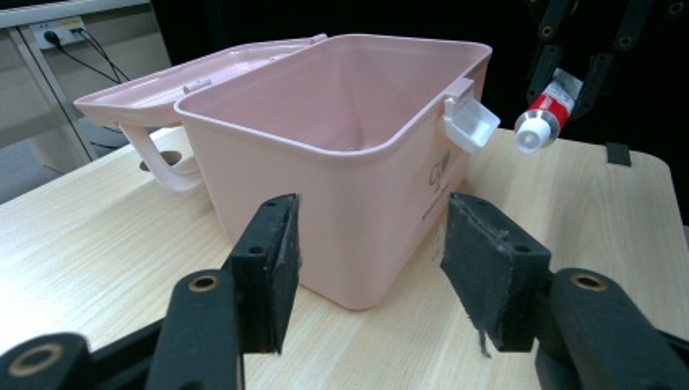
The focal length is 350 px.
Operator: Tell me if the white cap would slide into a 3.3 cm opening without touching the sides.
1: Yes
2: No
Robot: 1
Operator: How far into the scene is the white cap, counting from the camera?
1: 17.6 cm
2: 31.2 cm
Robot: 1
